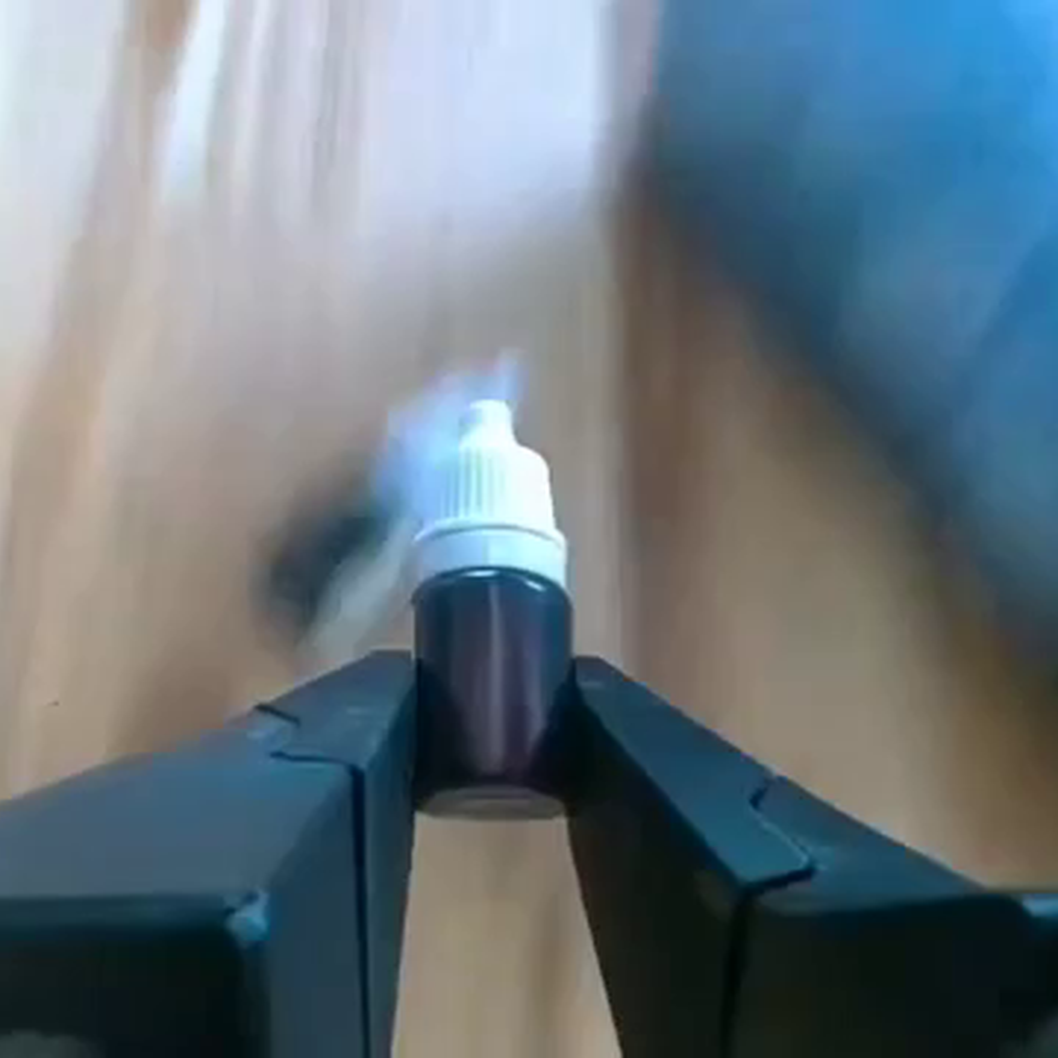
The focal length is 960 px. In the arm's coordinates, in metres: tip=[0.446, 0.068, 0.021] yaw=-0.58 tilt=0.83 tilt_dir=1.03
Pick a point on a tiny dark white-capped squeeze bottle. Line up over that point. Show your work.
Tiny dark white-capped squeeze bottle: pixel (489, 624)
Spot straight below the gripper: (496, 689)
Error right in the picture ~ -0.001 m
Error up in the picture ~ 0.002 m
Picture right, in the arm's axes = (cos(yaw), sin(yaw)) = (cos(-0.58), sin(-0.58)) = (0.836, -0.548)
Picture up, in the arm's axes = (-sin(yaw), cos(yaw)) = (0.548, 0.836)
Move = error right * picture right + error up * picture up = -0.001 * (0.836, -0.548) + 0.002 * (0.548, 0.836) = (0.000, 0.002) m
Target = tip + move = (0.446, 0.068) + (0.000, 0.002) = (0.446, 0.070) m
Distance to move = sqrt(0.000**2 + 0.002**2) = 0.002 m
Lined up already (within 0.02 m)? 0.002 < 0.02, so yes
